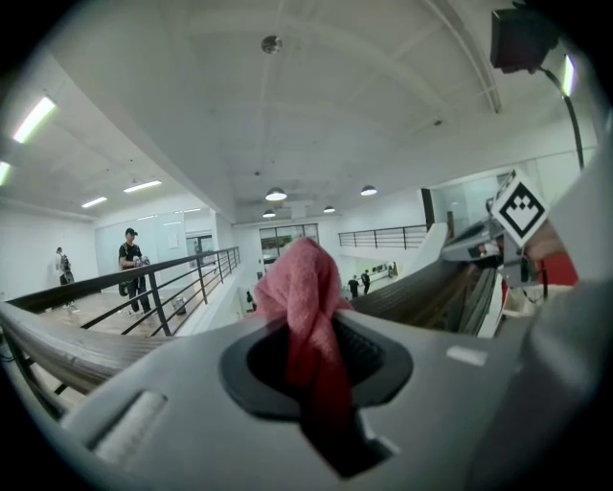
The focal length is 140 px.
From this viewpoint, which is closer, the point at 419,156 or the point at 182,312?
the point at 182,312

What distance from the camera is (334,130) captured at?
10.084 ft

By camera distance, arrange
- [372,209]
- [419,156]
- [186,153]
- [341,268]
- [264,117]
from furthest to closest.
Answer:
[341,268]
[372,209]
[419,156]
[264,117]
[186,153]

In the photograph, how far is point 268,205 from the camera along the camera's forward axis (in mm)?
7228

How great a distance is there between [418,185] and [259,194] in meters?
6.07

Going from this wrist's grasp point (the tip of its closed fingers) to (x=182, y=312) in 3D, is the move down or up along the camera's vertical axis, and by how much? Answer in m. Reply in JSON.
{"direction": "down", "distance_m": 1.099}

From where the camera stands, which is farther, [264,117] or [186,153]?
[264,117]

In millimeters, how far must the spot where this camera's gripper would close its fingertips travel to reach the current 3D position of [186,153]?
2438

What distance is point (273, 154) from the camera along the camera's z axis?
3.75 meters

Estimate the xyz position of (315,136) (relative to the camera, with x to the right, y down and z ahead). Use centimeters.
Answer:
(21.1, -265.4, 326.6)

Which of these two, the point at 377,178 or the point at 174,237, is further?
the point at 377,178

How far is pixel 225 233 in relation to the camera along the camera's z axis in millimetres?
4925

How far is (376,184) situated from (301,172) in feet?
9.78

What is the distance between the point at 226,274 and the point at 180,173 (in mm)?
3320

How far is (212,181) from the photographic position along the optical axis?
2.71 meters

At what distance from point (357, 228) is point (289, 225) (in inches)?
144.96

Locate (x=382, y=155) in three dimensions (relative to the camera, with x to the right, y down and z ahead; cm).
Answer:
(257.8, -284.8, 419.5)

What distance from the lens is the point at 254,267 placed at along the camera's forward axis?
22.910 feet

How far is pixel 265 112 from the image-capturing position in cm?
227.1

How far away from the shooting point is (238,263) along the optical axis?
627.3 centimetres

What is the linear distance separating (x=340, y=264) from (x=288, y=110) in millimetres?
8092

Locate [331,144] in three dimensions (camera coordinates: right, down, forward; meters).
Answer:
(0.692, -2.682, 3.616)

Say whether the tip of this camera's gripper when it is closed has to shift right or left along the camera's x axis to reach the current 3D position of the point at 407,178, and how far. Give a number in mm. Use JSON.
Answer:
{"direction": "right", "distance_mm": 3258}

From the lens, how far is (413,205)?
167.88 inches

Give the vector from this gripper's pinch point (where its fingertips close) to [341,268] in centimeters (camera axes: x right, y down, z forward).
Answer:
(213.7, 179.4, 870.0)

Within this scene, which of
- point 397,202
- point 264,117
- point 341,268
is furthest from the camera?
point 341,268

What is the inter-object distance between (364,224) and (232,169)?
234.94 inches
